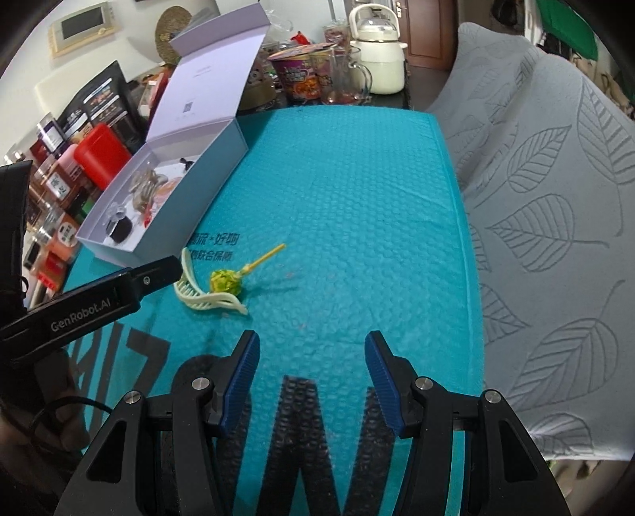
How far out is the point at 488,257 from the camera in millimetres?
262

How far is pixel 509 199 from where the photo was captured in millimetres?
233

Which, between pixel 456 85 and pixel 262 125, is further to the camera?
pixel 456 85

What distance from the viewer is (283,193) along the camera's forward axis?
25.6 centimetres

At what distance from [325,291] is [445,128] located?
2.035 feet

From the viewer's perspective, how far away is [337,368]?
16.3 centimetres

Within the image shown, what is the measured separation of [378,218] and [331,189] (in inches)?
2.43

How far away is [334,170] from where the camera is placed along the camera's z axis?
0.845ft

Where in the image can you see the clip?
[206,292]

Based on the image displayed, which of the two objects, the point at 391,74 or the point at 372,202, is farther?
the point at 391,74

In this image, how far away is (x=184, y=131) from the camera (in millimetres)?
303

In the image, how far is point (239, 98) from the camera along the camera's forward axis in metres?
0.268

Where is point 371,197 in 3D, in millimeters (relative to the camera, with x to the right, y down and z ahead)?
(58, -72, 228)

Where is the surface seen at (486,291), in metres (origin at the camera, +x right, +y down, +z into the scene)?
(0.222, 0.027, 0.253)

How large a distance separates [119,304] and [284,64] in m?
0.465

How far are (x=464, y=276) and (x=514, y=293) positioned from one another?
11.9 centimetres

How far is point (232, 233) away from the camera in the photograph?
24.2 cm

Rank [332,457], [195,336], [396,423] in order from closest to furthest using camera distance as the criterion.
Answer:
[396,423]
[332,457]
[195,336]
